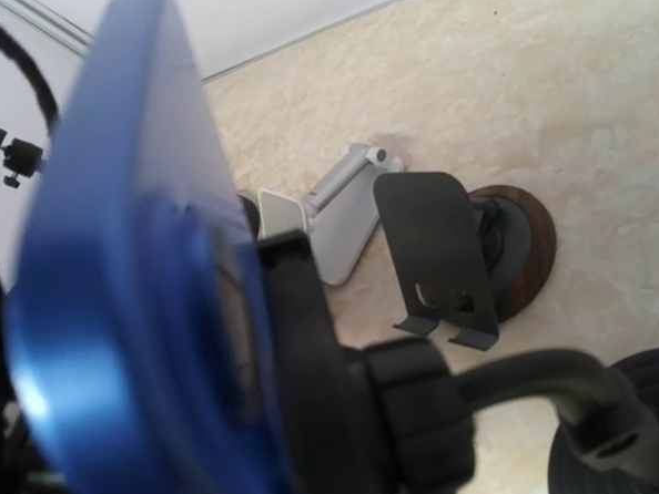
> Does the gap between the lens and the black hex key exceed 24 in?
I don't see any black hex key in this image.
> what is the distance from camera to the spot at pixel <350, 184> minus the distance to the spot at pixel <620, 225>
It's 6.7 in deeper.
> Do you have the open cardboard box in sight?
No
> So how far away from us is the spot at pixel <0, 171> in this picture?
That's 29.6 in.
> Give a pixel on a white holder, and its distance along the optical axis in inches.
<340, 217>, 17.9 in
